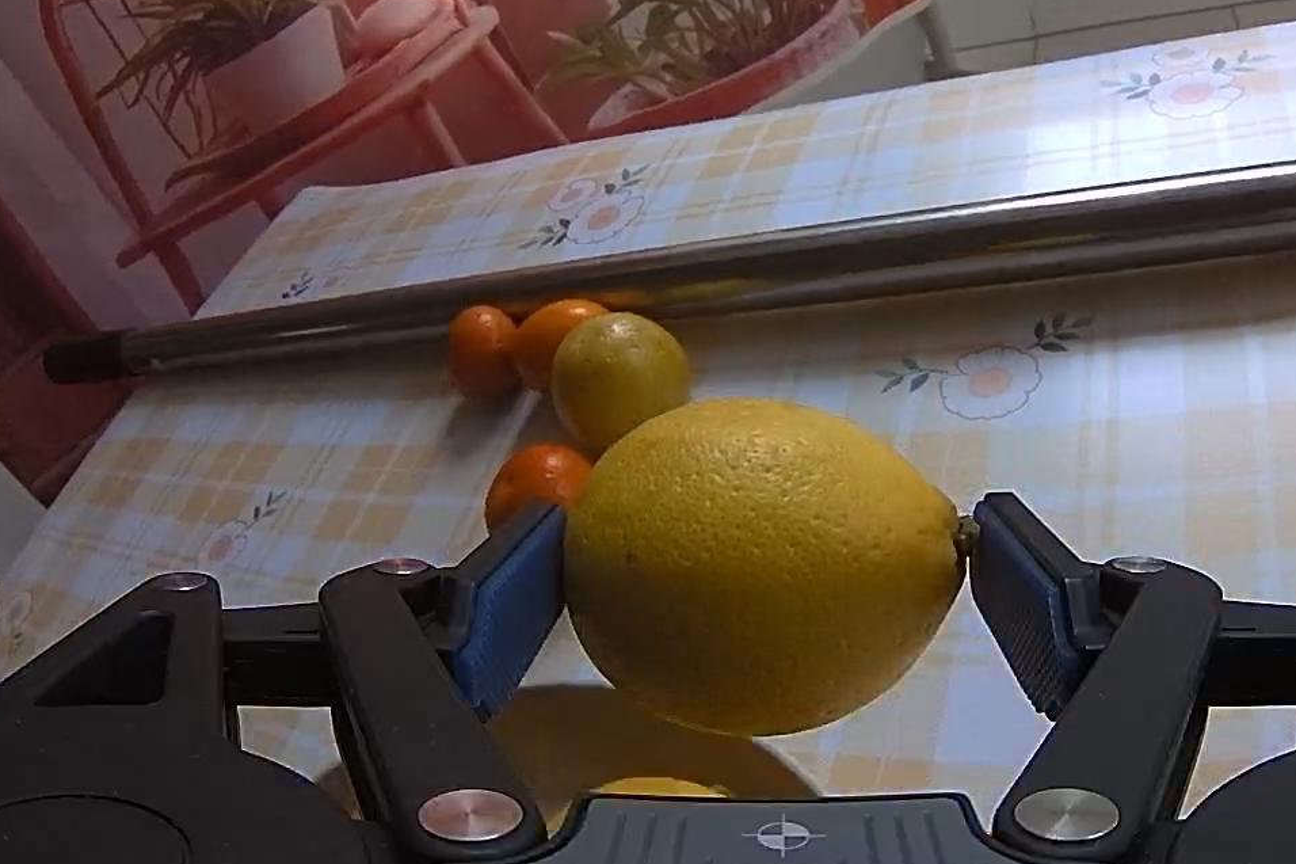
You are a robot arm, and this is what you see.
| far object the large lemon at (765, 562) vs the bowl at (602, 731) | bowl |
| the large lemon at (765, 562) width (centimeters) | 5.0 |
